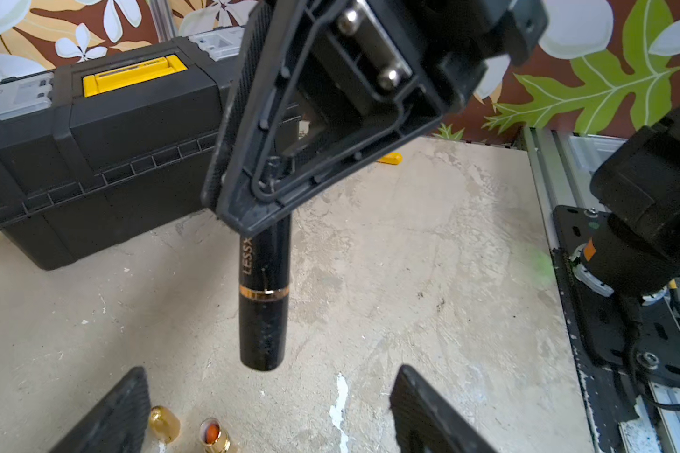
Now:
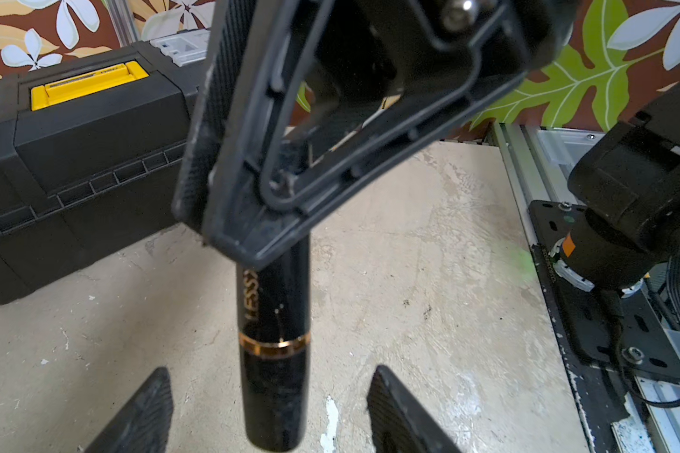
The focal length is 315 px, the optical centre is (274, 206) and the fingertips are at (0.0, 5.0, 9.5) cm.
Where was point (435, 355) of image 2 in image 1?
[445, 345]
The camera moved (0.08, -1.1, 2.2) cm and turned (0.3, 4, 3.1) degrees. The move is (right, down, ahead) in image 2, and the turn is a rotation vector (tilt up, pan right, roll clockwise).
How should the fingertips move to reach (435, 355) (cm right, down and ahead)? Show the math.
Same point in image 1: (445, 345)
Lens distortion: small
With the camera's turn undone = (445, 345) rotated by (-0.3, -4, -3.1) degrees = (425, 333)
Shift in y = 333 - 355 = -22 px
Pixels from centre = 333 - 206 = 127 px
Depth = (focal length × move down - pixels from centre × move ahead) / shift = (315 × (-1.1) - 127 × 2.2) / (-22) = (-346.5 - 279.4) / (-22) = -625.9 / (-22) = 28.4 cm
Right of the camera ≈ 14.6 cm
Down from the camera ≈ 12.6 cm
From the fingertips = (right, down, depth) - fingertips = (14.6, 12.6, 28.4) - (0.0, 5.0, 9.5) = (14.6, 7.6, 18.9) cm
Between the fingers? no
